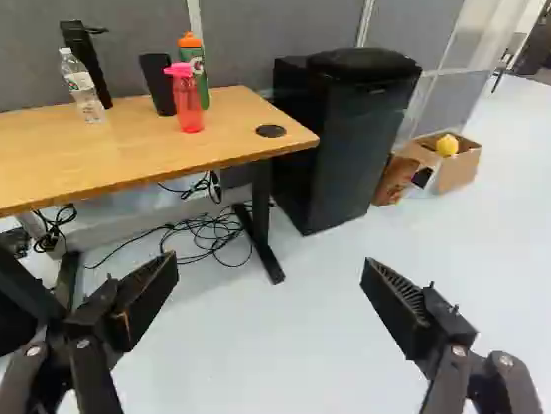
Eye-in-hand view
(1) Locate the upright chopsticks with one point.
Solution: Upright chopsticks not found.
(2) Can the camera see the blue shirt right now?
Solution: No.
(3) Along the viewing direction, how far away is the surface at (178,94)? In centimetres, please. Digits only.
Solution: 63.5
